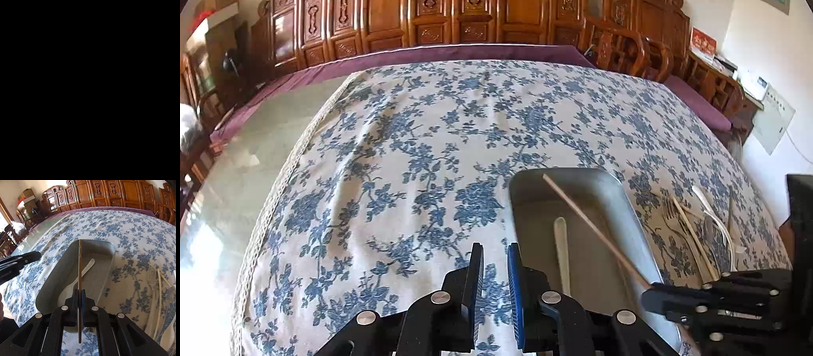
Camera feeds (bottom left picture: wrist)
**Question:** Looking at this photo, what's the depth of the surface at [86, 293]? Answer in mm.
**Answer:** ~187mm

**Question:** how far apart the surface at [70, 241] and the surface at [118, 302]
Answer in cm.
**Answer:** ~28.2cm

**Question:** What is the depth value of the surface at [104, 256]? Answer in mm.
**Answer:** ~231mm

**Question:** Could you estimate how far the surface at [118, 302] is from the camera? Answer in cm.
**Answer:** ~15.9cm

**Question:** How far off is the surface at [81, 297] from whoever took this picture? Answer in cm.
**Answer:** ~10.5cm

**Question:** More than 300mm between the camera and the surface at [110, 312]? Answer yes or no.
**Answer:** No

